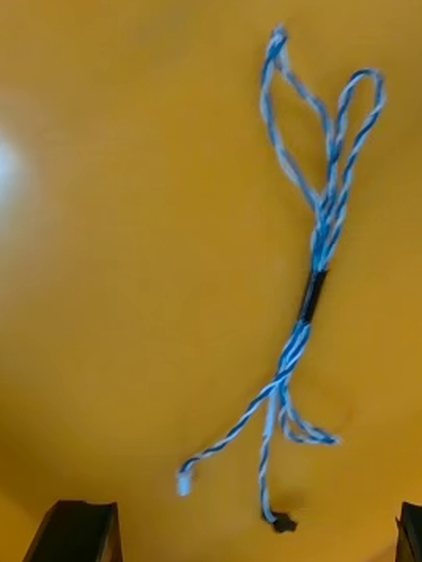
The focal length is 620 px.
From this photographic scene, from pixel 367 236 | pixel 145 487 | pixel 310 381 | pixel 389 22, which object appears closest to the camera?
pixel 389 22

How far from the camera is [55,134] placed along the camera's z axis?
187 millimetres

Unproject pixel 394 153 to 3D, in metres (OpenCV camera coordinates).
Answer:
(0.057, -0.040, 0.187)

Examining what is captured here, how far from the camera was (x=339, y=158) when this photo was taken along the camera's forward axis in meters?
0.187

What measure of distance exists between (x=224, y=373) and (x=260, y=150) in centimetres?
8.0

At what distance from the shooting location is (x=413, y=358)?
0.217m

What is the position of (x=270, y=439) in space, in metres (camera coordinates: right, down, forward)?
(0.022, 0.057, 0.232)

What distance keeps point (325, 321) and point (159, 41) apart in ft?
0.345

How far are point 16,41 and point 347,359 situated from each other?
0.147m

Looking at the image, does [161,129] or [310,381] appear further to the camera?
[310,381]

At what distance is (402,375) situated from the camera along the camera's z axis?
8.66 inches

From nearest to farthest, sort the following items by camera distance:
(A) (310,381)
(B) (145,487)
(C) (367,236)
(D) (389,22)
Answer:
(D) (389,22) → (C) (367,236) → (A) (310,381) → (B) (145,487)

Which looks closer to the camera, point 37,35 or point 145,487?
point 37,35

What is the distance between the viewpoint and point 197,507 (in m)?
0.246

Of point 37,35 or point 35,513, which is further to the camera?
point 35,513

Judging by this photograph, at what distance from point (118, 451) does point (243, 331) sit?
66 mm

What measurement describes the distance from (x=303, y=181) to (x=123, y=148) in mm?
56

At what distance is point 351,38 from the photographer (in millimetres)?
173

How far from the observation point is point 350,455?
9.24 inches

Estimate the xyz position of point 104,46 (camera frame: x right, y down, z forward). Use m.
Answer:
(-0.031, -0.067, 0.176)

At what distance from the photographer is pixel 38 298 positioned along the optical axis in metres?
0.210

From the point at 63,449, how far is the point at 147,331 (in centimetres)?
5.7

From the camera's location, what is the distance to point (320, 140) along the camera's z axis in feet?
0.608
